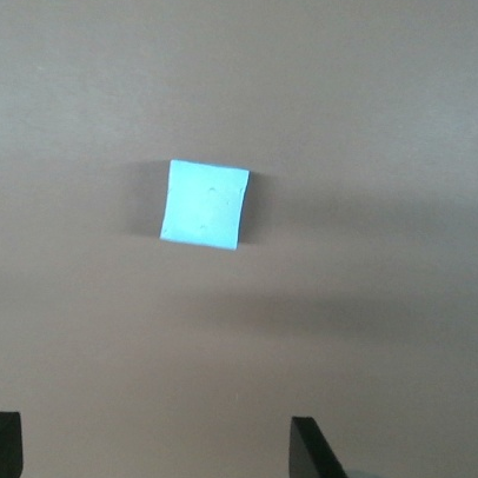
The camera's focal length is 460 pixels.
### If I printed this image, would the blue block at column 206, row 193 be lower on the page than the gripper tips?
no

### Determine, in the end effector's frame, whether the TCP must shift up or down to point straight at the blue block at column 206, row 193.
up

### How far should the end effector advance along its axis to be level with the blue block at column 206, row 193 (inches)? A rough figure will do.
about 8 inches

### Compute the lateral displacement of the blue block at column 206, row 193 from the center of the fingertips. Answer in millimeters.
right by 27 millimeters

